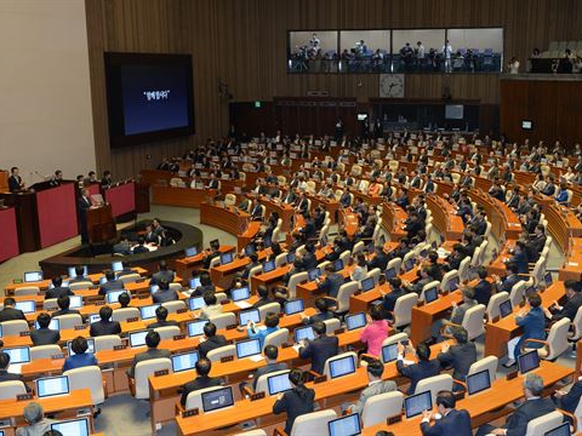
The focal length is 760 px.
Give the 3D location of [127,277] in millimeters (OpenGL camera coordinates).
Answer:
(-3438, -1266, -16165)

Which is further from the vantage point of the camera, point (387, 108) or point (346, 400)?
point (387, 108)

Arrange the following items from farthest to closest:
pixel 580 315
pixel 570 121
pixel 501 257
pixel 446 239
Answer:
pixel 570 121 → pixel 446 239 → pixel 501 257 → pixel 580 315

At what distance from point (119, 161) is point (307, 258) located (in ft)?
51.5

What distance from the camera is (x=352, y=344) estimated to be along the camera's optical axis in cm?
1131

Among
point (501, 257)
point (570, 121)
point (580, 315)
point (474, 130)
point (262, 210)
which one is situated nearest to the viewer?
point (580, 315)

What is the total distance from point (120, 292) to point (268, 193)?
12.2 meters

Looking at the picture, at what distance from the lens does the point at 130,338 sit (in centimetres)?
1121

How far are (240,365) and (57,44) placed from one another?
18.3 meters

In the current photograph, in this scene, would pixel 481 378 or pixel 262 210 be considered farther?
pixel 262 210

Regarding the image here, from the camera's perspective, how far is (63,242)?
22647mm

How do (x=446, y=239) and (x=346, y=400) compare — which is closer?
(x=346, y=400)

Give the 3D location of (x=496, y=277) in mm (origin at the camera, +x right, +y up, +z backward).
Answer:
(3875, -1132, -14227)

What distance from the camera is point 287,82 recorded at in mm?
39713

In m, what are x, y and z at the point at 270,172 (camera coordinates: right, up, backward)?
(-0.79, 1.81, -30.26)

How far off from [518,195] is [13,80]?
15.4 meters

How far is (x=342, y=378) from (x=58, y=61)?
19220mm

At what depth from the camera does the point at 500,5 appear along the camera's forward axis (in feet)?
118

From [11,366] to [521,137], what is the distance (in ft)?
90.5

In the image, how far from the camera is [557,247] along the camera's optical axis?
63.3ft

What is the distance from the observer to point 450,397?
7.83 m

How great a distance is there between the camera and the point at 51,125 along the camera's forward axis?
2541 cm

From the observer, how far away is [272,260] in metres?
16.3
